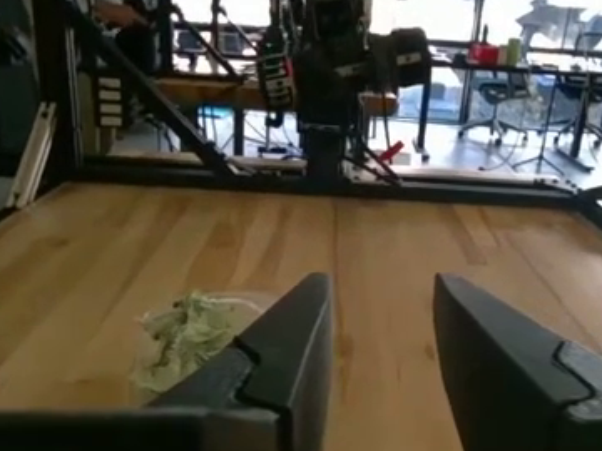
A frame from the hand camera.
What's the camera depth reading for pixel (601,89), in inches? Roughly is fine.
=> About 158 inches.
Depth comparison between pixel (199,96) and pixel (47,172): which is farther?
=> Pixel (199,96).
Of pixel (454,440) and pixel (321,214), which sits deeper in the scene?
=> Pixel (321,214).
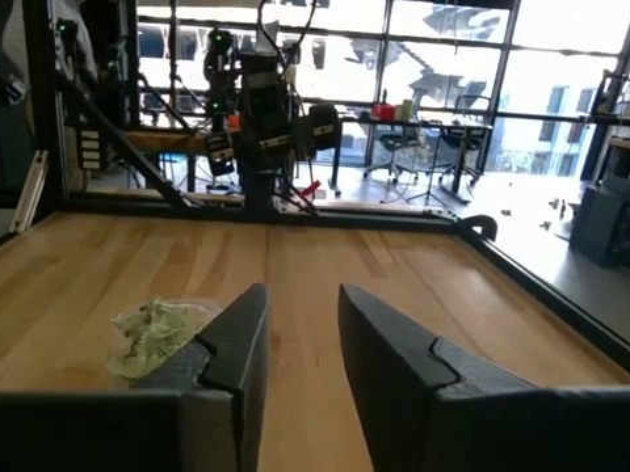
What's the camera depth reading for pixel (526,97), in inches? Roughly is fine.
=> About 172 inches.
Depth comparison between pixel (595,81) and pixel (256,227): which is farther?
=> Pixel (595,81).
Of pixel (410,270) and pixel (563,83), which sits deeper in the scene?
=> Pixel (563,83).
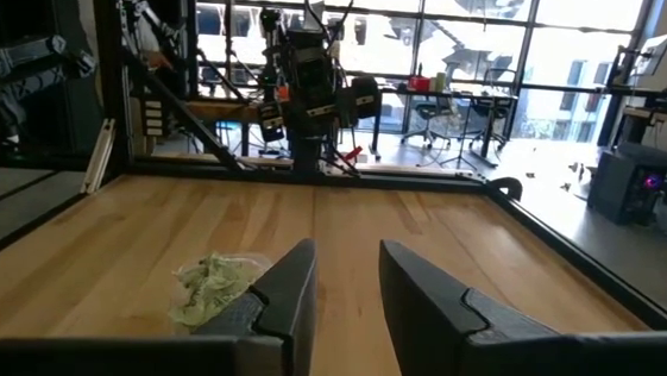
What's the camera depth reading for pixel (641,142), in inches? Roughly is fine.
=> About 129 inches.
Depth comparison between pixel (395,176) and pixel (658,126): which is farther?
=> Pixel (658,126).
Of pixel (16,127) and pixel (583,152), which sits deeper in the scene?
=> Pixel (583,152).
